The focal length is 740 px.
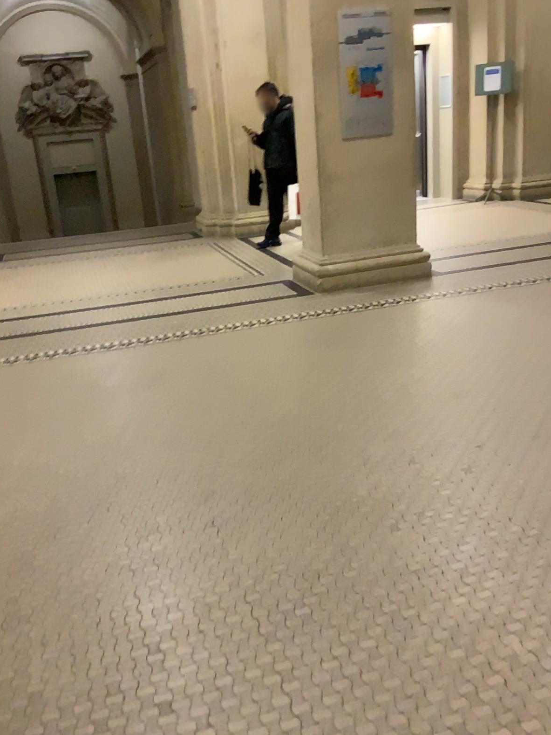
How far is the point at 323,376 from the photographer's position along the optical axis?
13.3 ft

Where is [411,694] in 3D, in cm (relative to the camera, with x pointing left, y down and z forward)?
(-33, 80, 183)

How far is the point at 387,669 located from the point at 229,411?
195 centimetres

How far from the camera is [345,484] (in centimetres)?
289

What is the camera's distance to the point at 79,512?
282cm

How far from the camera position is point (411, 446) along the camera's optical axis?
3161mm

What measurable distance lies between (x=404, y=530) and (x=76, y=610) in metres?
1.10

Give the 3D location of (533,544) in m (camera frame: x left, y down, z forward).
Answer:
(-0.83, 0.57, 2.41)

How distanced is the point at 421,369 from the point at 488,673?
7.52 ft

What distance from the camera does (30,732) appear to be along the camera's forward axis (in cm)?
178

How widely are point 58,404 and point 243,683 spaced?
2419mm

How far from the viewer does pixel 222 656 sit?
200 centimetres

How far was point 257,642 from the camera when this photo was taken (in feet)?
6.71

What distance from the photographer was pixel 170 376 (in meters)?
4.27

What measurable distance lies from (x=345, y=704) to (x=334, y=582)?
0.50 meters

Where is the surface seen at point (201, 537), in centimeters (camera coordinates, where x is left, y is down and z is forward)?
(26, 59, 259)

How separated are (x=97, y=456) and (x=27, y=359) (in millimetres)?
1920

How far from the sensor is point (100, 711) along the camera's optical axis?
1.84m
